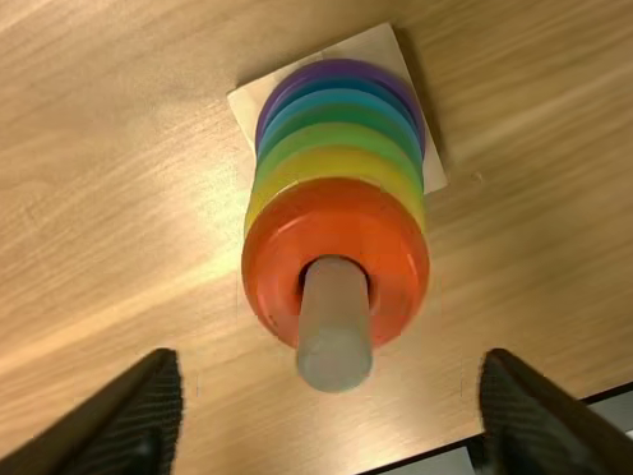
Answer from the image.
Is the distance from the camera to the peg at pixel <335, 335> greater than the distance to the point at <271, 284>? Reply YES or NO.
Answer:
NO.
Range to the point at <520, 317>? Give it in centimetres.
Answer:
29.8
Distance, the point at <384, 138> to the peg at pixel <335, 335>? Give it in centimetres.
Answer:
8.0
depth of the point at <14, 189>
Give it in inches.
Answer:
11.0
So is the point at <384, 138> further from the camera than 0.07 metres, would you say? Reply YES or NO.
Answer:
YES.
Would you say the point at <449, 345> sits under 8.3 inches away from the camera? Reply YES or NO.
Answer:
NO.
